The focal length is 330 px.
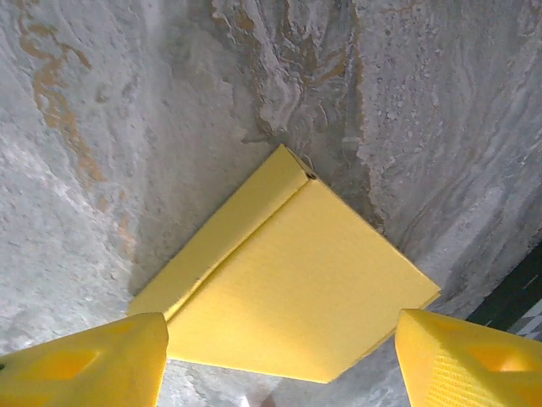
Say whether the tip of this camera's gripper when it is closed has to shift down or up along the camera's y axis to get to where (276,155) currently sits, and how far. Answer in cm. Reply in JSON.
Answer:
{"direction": "up", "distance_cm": 5.9}

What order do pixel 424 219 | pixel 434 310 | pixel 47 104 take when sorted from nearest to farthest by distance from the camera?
1. pixel 47 104
2. pixel 424 219
3. pixel 434 310

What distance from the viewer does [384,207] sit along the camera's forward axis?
0.234 meters

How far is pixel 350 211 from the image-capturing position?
6.78 inches

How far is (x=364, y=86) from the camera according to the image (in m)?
0.169

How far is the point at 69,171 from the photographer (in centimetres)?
14.0

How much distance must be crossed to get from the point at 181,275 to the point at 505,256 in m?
0.363

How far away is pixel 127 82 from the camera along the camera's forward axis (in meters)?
0.128

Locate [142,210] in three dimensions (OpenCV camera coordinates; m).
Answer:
(-0.066, 0.003, 0.164)

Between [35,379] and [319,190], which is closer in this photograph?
[35,379]

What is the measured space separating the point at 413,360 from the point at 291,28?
13.0cm

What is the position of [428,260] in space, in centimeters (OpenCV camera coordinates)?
(14.1, 5.2, 30.5)

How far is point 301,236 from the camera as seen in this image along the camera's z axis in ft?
0.556

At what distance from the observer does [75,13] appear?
0.110m

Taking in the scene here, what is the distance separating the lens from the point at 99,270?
176 millimetres

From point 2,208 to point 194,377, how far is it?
0.204m

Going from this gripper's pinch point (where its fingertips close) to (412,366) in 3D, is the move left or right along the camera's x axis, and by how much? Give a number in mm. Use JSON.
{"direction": "right", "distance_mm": 33}

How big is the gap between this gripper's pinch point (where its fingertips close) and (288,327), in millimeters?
133

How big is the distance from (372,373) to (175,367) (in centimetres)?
28.3

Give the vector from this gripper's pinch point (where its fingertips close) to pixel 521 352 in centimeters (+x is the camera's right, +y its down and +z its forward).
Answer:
(4.8, -0.5, -2.6)

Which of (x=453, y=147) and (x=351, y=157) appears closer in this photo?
(x=351, y=157)

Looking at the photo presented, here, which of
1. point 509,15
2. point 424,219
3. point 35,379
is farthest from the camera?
point 424,219

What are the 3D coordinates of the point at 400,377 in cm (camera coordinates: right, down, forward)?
(18.7, 25.7, 48.8)

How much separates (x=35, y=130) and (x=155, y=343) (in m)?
0.097

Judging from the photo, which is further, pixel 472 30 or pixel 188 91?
pixel 472 30

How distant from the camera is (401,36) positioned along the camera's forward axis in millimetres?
160

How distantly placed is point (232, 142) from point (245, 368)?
0.522 feet
